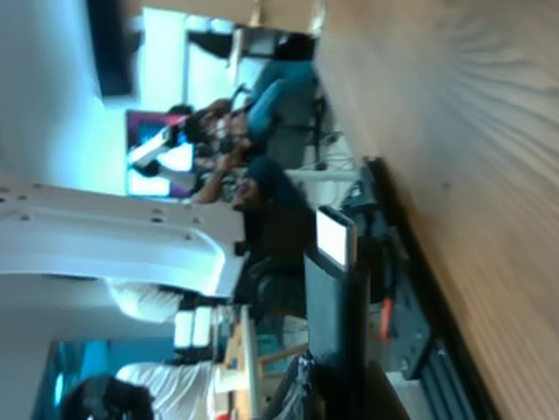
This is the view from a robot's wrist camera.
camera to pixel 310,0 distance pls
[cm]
92 centimetres
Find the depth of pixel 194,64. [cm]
413 centimetres
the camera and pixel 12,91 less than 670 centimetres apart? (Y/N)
Y
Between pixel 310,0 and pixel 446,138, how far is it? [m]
0.58 metres
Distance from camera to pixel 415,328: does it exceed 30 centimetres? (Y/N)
Y
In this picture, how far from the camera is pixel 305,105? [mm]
3486 millimetres
